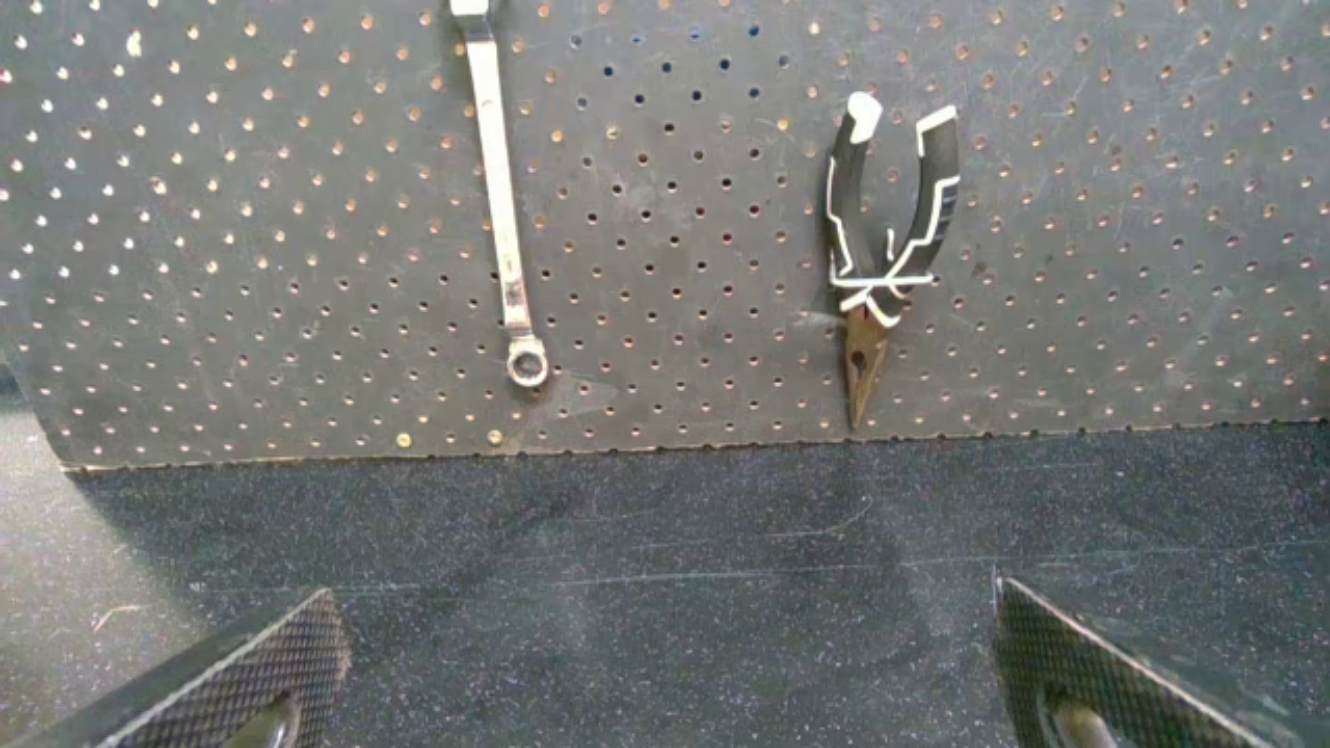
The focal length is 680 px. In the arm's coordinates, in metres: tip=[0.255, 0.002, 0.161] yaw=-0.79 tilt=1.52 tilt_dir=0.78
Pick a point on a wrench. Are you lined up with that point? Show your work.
Wrench: pixel (499, 188)
Where the gripper would land, going straight down: below the image
Error right in the image ≈ -0.085 m
Error up in the image ≈ 0.239 m
Image right, in the arm's axes = (cos(yaw), sin(yaw)) = (cos(-0.79), sin(-0.79)) = (0.704, -0.710)
Image up, in the arm's axes = (-sin(yaw), cos(yaw)) = (0.710, 0.704)
Move = error right × image right + error up × image up = -0.085 × (0.704, -0.710) + 0.239 × (0.710, 0.704) = (0.110, 0.229) m
Target = tip + move = (0.255, 0.002) + (0.110, 0.229) = (0.365, 0.231) m
Length of the move = √(0.110² + 0.229²) = 0.254 m
Lined up (within 0.02 m)? 0.254 ≥ 0.02, so no
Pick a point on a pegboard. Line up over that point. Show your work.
Pegboard: pixel (248, 248)
Where the gripper would land, going straight down: below the image
Error right in the image ≈ -0.218 m
Error up in the image ≈ 0.243 m
Image right, in the arm's axes = (cos(yaw), sin(yaw)) = (cos(-0.79), sin(-0.79)) = (0.704, -0.710)
Image up, in the arm's axes = (-sin(yaw), cos(yaw)) = (0.710, 0.704)
Move = error right × image right + error up × image up = -0.218 × (0.704, -0.710) + 0.243 × (0.710, 0.704) = (0.019, 0.326) m
Target = tip + move = (0.255, 0.002) + (0.019, 0.326) = (0.274, 0.328) m
Length of the move = √(0.019² + 0.326²) = 0.327 m
Already lined up (within 0.02 m)? 0.327 ≥ 0.02, so no
